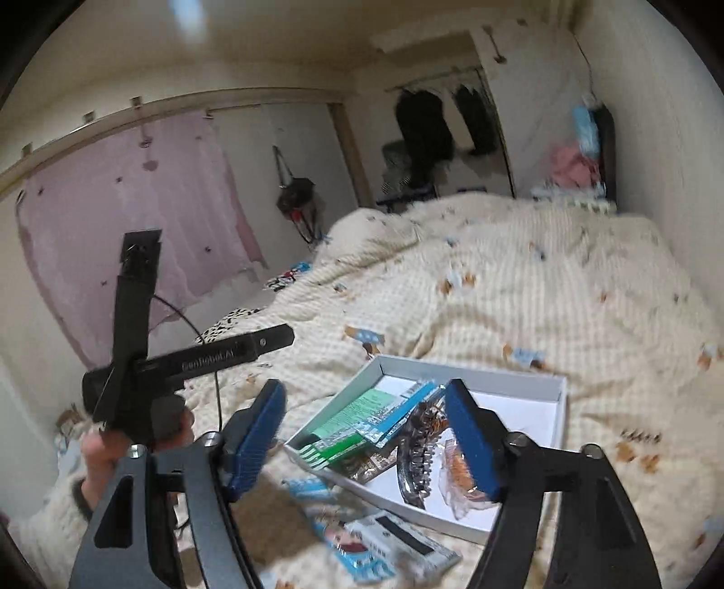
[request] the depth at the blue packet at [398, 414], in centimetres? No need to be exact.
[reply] ~30 centimetres
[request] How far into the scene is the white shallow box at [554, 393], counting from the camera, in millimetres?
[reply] ~262 millimetres
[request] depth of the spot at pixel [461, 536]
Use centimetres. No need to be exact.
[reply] ~16 centimetres
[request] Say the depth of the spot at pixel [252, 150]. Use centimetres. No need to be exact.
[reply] ~168 centimetres
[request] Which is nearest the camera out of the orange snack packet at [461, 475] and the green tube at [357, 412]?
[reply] The orange snack packet
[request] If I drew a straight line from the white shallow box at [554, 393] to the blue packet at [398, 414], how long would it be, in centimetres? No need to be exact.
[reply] ~19 centimetres
